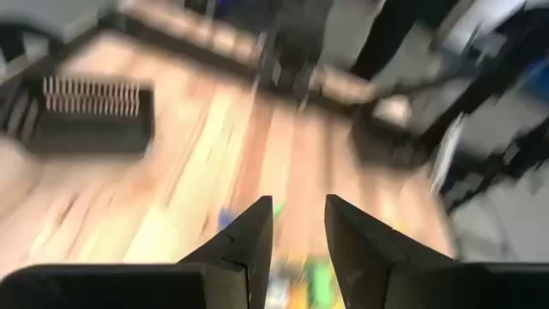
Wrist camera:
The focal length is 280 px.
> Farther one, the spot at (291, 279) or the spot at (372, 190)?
The spot at (372, 190)
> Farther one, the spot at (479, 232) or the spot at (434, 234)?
The spot at (479, 232)
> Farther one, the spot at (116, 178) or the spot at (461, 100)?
The spot at (461, 100)
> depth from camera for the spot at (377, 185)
52.6 cm
